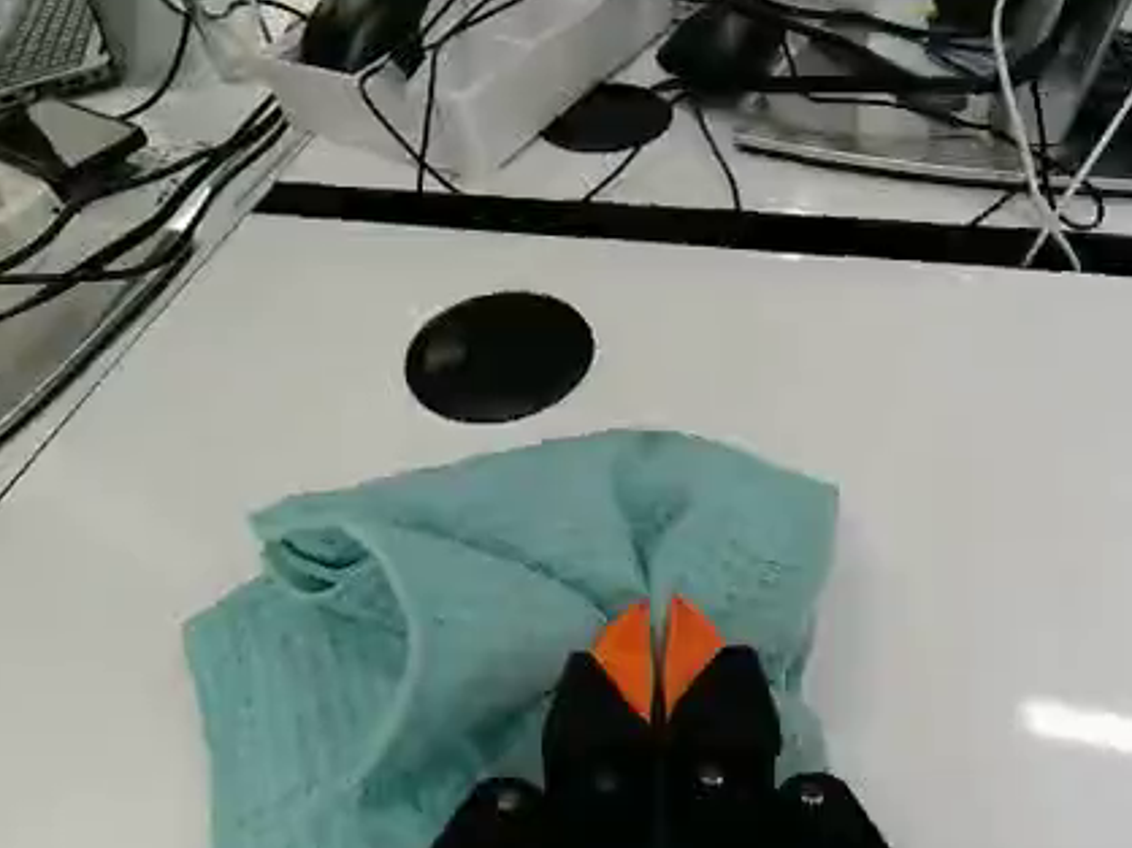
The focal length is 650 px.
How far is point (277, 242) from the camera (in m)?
0.35
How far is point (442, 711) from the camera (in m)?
0.18
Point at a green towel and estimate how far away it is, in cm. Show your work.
Position in the image: (377, 673)
Endpoints: (212, 836), (805, 478)
Size in the image = √((805 − 212)² + (836 − 478)²) = 693 px
Real size ≈ 21.3 cm
Distance = focal length × real size / size in the image = 650 × 21.3 / 693 = 20.0 cm
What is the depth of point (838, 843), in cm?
11.3
